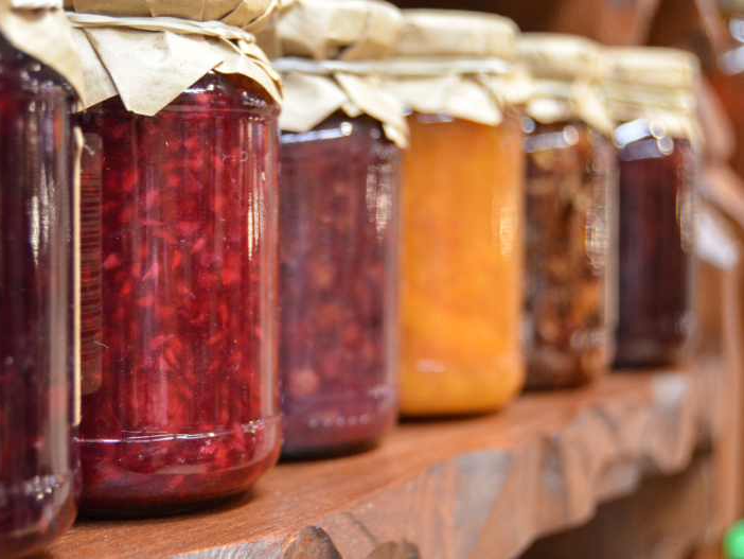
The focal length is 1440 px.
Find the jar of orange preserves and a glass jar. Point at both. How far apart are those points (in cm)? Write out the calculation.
Jar of orange preserves: pixel (459, 213), depth ≈ 52.3 cm
Glass jar: pixel (178, 300), depth ≈ 39.1 cm
Difference across the image ≈ 9.9 cm
Depth difference = 52.3 − 39.1 = 13.2 cm
Distance = √(difference across the image² + depth difference²) = √(9.9² + 13.2²) = 16.5 cm
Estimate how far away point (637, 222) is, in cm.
66.3
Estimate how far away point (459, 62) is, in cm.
52.2
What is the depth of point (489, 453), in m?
0.48
